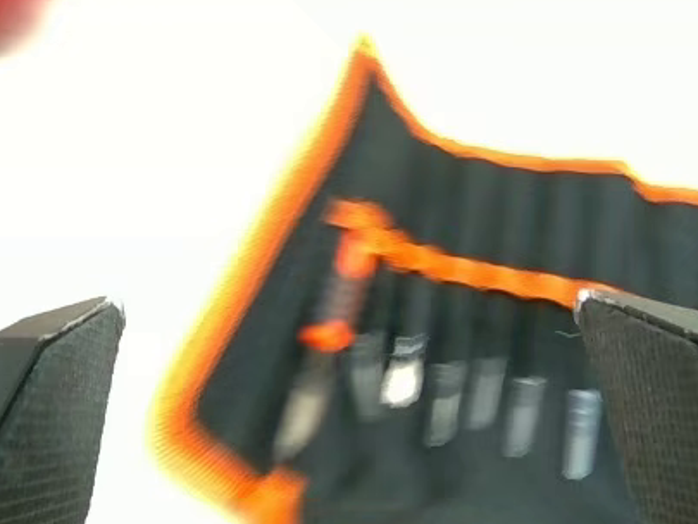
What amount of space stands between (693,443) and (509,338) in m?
0.141

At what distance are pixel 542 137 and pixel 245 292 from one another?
5.63 inches

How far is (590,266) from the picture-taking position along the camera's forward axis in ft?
0.802

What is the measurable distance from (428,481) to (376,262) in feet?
0.246

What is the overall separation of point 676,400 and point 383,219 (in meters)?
0.167

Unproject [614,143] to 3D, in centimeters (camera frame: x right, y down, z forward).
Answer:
(10.6, -4.8, 28.1)

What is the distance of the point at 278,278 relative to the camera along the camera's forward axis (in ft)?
0.719

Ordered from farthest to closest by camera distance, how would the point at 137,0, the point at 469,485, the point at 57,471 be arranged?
1. the point at 137,0
2. the point at 469,485
3. the point at 57,471

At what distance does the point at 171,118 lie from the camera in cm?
27.9

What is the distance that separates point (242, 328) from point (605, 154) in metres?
0.164

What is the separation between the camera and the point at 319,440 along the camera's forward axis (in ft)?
0.619

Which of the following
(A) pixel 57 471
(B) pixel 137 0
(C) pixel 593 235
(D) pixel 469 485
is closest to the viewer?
(A) pixel 57 471

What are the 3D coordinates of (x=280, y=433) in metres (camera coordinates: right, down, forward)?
(-0.019, 0.048, 0.189)

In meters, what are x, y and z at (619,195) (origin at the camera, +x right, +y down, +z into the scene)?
(0.101, -0.025, 0.264)

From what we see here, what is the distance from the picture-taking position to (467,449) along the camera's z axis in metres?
0.192

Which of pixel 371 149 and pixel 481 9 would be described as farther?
pixel 481 9

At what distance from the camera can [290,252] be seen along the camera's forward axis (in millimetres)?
225

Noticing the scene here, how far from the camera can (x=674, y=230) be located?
257mm

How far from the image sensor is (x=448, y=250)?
23.9 centimetres

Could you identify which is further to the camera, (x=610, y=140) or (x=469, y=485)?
(x=610, y=140)

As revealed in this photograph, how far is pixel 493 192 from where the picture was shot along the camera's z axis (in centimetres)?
26.0

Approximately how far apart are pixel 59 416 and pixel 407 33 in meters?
0.293

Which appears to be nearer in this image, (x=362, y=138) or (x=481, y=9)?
(x=362, y=138)
